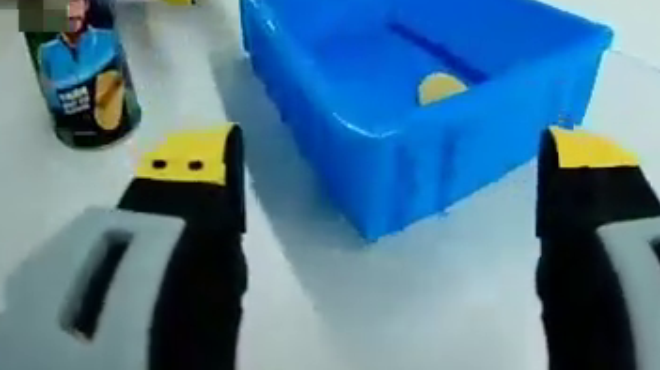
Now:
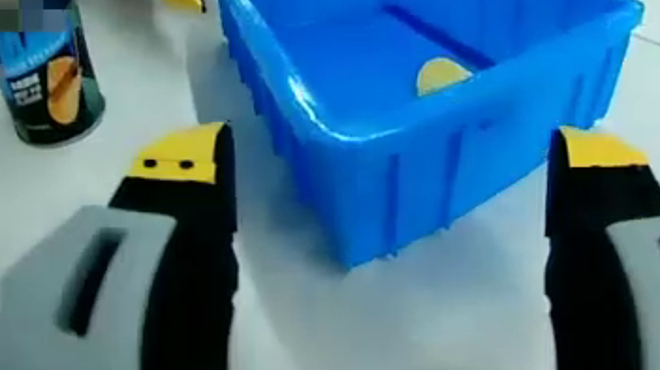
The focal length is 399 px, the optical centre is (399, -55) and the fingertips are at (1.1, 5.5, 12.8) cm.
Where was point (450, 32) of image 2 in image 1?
[449, 49]
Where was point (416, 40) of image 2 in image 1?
[419, 55]
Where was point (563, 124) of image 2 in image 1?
[551, 125]
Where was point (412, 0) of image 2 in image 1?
[414, 20]
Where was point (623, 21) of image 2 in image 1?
[595, 45]
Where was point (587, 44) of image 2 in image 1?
[565, 63]
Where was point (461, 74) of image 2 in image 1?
[458, 87]
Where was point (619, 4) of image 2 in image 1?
[593, 30]
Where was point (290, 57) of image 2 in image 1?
[309, 68]
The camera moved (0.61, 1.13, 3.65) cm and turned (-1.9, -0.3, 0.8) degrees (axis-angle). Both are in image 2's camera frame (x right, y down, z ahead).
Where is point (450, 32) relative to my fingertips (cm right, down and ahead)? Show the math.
In image 1: (449, 49)
Lens distortion: small
With the camera's turn undone = (449, 49) rotated by (1.9, 0.3, -0.8) degrees = (452, 34)
Shift in x = 452 - 450 = 2 px, too small to triangulate
Estimated depth ≈ 29.2 cm
Right of the camera ≈ 3.8 cm
Down from the camera ≈ 6.6 cm
From the fingertips = (right, down, depth) - fingertips = (3.8, 6.6, 29.2) - (1.1, 5.5, 12.8) = (2.7, 1.1, 16.4) cm
Would closing now pinch that exact spot? no
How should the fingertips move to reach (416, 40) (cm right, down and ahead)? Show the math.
In image 1: (419, 55)
Lens distortion: small
With the camera's turn undone = (419, 55) rotated by (1.9, 0.3, -0.8) degrees = (422, 41)
Shift in x = 422 - 416 = 6 px, too small to triangulate
Estimated depth ≈ 29.3 cm
Right of the camera ≈ 1.3 cm
Down from the camera ≈ 7.2 cm
From the fingertips = (right, down, depth) - fingertips = (1.3, 7.2, 29.3) - (1.1, 5.5, 12.8) = (0.2, 1.7, 16.5) cm
Would closing now pinch that exact spot? no
